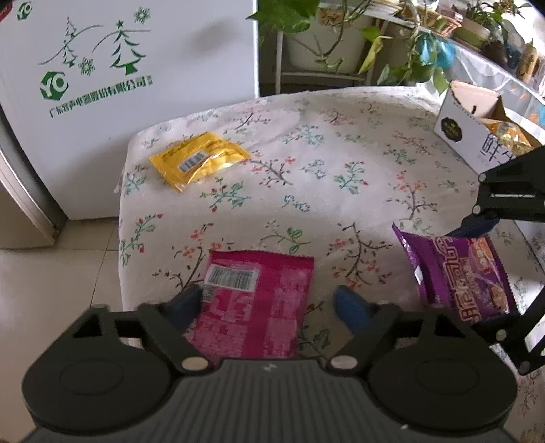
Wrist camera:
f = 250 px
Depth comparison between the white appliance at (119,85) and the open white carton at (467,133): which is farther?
The white appliance.

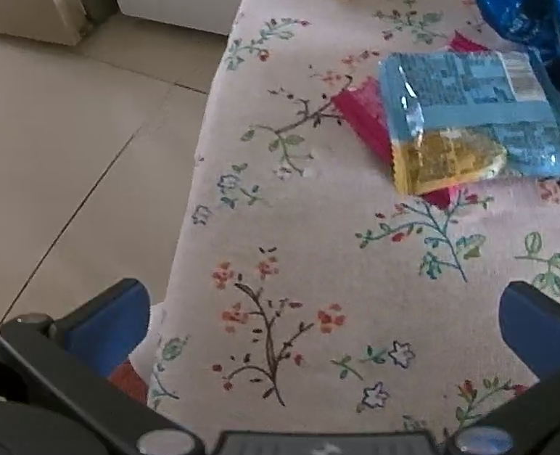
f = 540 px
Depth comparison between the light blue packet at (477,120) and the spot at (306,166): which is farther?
The spot at (306,166).

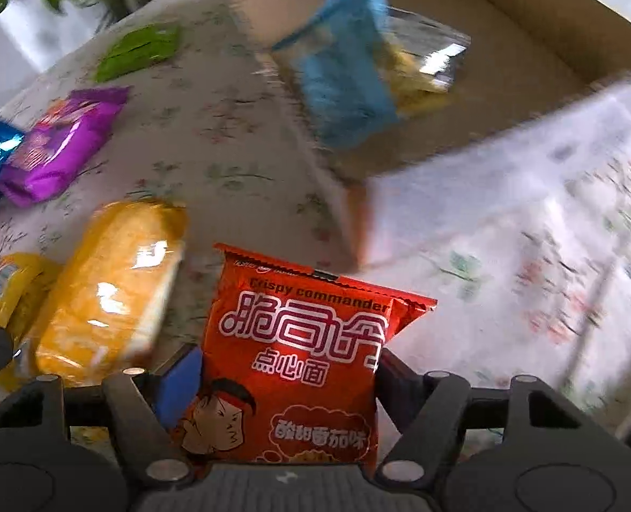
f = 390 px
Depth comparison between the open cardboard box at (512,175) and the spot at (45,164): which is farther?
The spot at (45,164).

